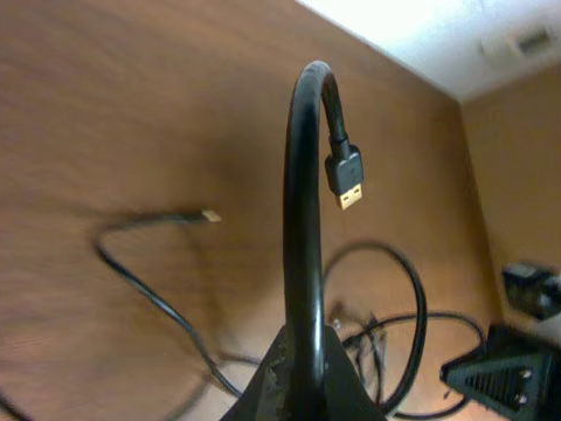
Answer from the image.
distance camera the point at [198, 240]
It's roughly 382 mm from the lens.

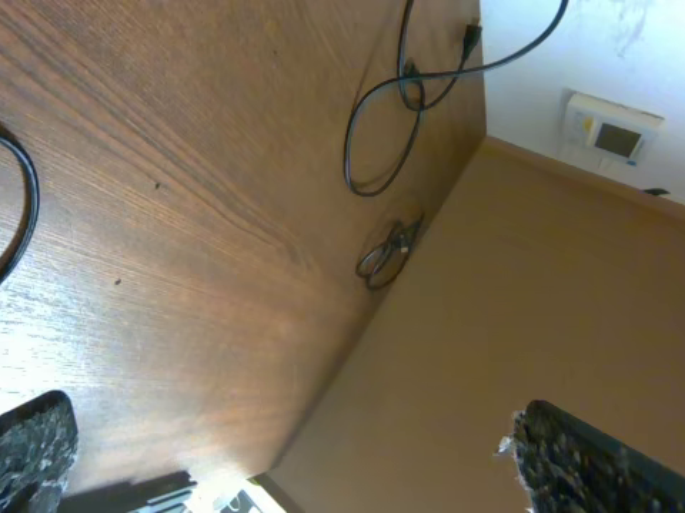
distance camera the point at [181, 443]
It's roughly 550 mm from the lens.

